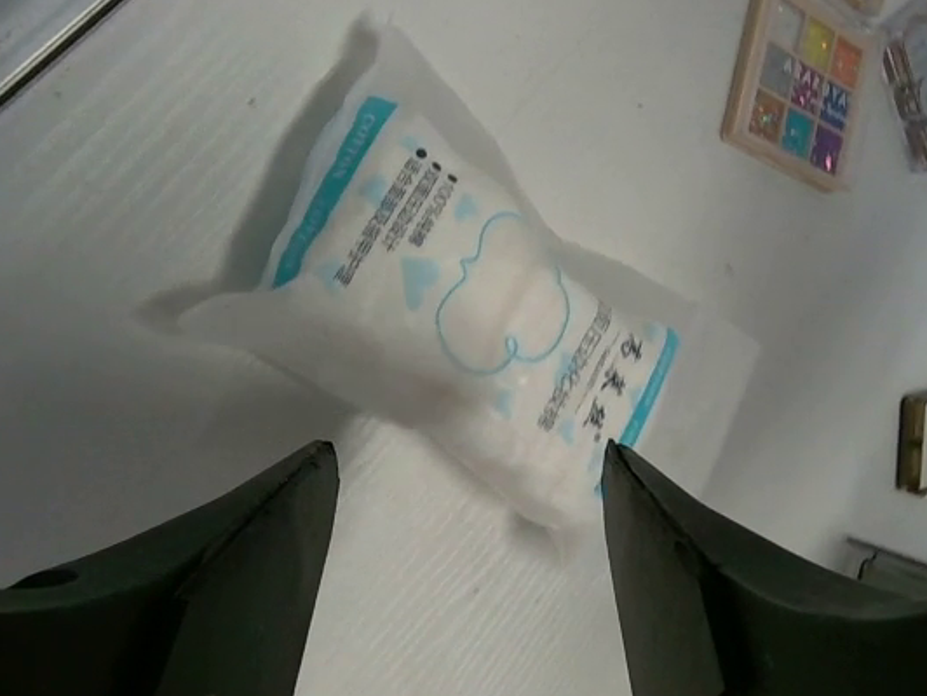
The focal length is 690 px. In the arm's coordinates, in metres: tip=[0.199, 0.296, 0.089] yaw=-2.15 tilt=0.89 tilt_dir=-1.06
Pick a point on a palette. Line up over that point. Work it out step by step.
Palette: at (807, 54)
Spot straight below the gripper: (360, 411)
Error right in the picture ~ 0.194 m
Error up in the picture ~ 0.136 m
Picture right, in the arm's axes = (cos(yaw), sin(yaw)) = (cos(-2.15), sin(-2.15)) = (-0.547, -0.837)
Picture up, in the arm's axes = (-sin(yaw), cos(yaw)) = (0.837, -0.547)
Move = error right * picture right + error up * picture up = 0.194 * (-0.547, -0.837) + 0.136 * (0.837, -0.547) = (0.008, -0.237) m
Goal = tip + move = (0.199, 0.296) + (0.008, -0.237) = (0.207, 0.059) m
Length of the move = sqrt(0.008**2 + (-0.237)**2) = 0.237 m
Lined up before moving (within 0.02 m)? 0.237 >= 0.02, so no
